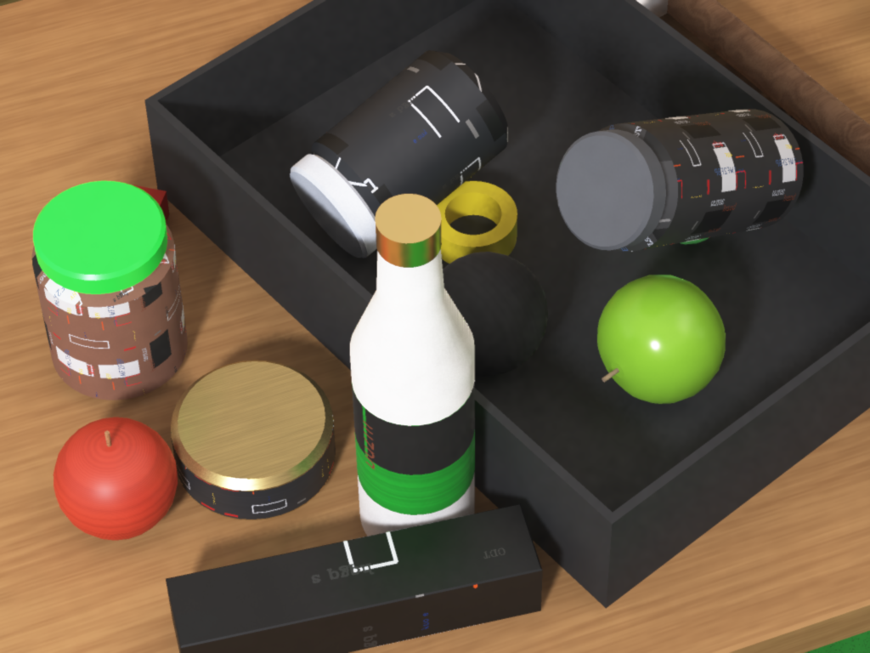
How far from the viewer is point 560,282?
4.697 feet

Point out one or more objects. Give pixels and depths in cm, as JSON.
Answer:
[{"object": "bottle", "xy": [412, 380], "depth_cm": 120.8}]

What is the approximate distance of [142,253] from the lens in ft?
4.313

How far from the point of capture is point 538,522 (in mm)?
1308

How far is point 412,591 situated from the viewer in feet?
4.138

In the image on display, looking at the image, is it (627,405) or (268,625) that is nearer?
(268,625)

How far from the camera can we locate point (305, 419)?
133.3 cm

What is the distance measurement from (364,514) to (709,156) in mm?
255

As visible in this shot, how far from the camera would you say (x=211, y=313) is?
1.425 m

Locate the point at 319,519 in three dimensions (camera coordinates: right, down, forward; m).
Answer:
(-0.061, 0.101, 1.336)

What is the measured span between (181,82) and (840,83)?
0.397 meters

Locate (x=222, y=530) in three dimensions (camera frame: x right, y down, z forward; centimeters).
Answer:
(-11.1, 10.6, 133.2)

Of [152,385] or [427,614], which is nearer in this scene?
[427,614]

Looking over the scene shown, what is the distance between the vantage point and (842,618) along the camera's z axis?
1301 mm

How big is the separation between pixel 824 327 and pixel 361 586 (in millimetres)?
317

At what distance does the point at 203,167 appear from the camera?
141.0 cm

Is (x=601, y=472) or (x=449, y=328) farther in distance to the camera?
(x=601, y=472)

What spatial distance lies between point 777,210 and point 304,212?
27.5 centimetres
